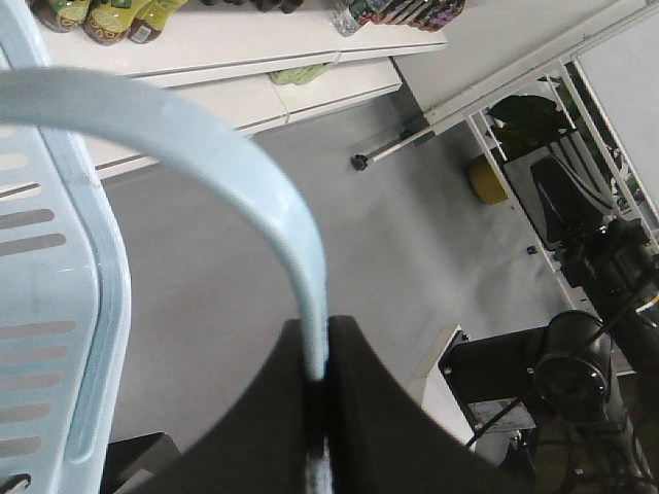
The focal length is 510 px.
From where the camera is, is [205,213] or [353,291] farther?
[353,291]

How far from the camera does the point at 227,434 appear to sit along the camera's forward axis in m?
0.071

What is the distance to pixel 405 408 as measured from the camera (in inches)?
3.13

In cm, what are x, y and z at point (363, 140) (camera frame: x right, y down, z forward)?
(19.5, -36.7, 211.6)

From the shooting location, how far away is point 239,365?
4.160 ft

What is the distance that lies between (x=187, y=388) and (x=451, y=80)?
189.0cm

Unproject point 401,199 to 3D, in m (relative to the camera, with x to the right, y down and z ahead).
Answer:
(0.355, -0.123, 2.147)

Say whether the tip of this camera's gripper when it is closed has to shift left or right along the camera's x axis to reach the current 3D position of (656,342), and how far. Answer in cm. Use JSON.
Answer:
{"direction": "right", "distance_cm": 28.8}

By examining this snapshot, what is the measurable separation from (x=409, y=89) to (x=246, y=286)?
5.420 feet

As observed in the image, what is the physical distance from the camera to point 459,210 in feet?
8.149

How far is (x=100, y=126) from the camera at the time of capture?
0.256 ft

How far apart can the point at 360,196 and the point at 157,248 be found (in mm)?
921

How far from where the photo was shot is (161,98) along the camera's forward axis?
0.084m

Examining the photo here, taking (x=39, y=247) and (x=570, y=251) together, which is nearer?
(x=39, y=247)

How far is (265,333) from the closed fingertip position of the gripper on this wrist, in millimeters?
1274

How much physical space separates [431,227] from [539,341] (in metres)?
1.741

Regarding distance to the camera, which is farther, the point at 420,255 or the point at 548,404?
the point at 420,255

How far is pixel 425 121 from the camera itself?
2.552 meters

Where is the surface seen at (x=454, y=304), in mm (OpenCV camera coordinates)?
(574, 317, 2126)

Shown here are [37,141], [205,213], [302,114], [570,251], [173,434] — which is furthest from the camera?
[302,114]

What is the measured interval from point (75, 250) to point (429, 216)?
2.082 meters

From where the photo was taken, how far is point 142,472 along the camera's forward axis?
2.925 ft

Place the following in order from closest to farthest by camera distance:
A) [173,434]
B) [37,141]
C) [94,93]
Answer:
[94,93], [37,141], [173,434]

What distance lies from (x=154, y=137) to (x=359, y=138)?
6.774 feet

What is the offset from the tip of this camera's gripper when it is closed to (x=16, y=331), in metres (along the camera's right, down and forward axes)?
(-0.157, 0.024, 0.146)

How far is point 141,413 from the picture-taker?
105.9 cm

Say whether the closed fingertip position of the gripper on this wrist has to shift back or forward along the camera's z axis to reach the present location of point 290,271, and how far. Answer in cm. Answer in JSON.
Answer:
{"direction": "back", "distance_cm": 2.9}
